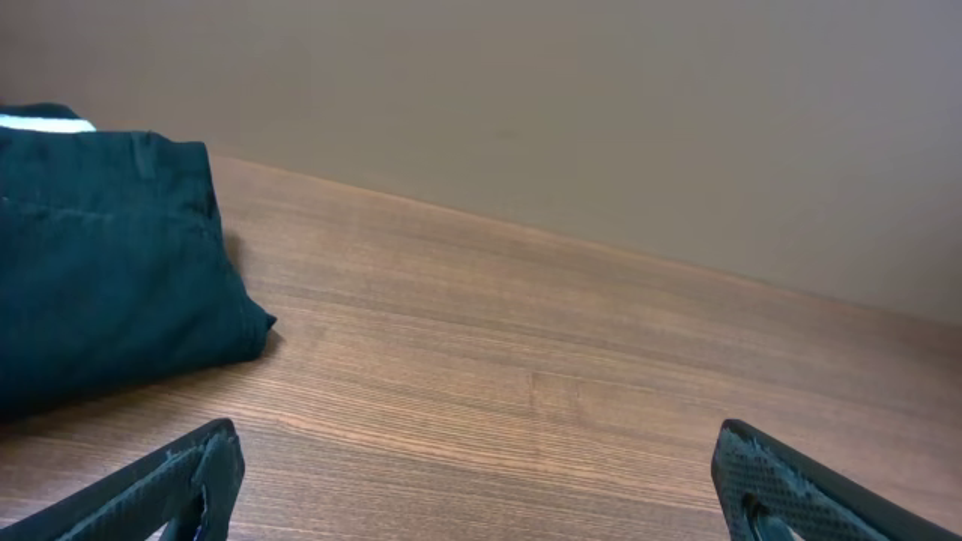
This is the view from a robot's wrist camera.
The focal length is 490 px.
How far left or right of the fingertips is the dark cloth seen at 128,308 (inches)? Format: JSON Use signs: + is right. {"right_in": -7.5}
How much does the wrist need to advance for the fingertips to be even with the dark cloth seen at 128,308 (inches)? Format: JSON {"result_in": 6.1}
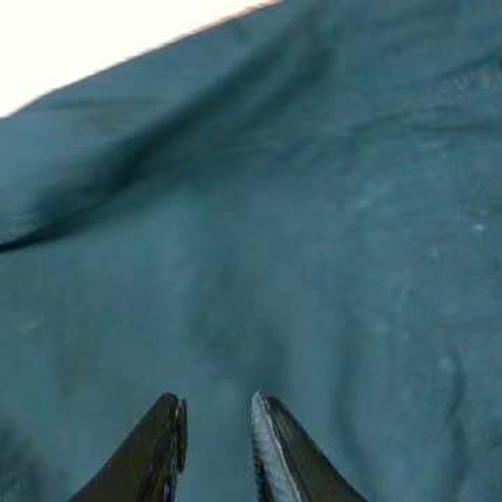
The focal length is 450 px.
How far left or right of the fingertips is the black garment seen at 246,221 (inches)? Format: JSON Positive means right. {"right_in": 0.5}
How much does the wrist need to advance for the fingertips to be even with the black garment seen at 246,221 (inches)? Format: JSON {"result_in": 6.1}
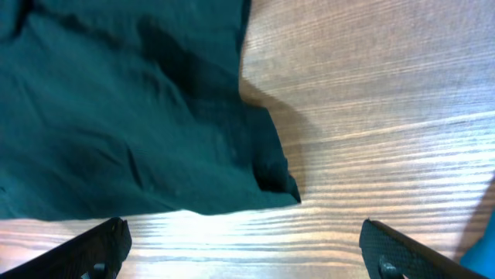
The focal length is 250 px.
How far left or right of the fingertips is the cloth seen at 134,138 (inches)? Format: JSON Positive means right. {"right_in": -4.7}
How much does the wrist need to advance for the fingertips to be even with the cloth seen at 134,138 (inches)? Format: JSON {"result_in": 6.7}
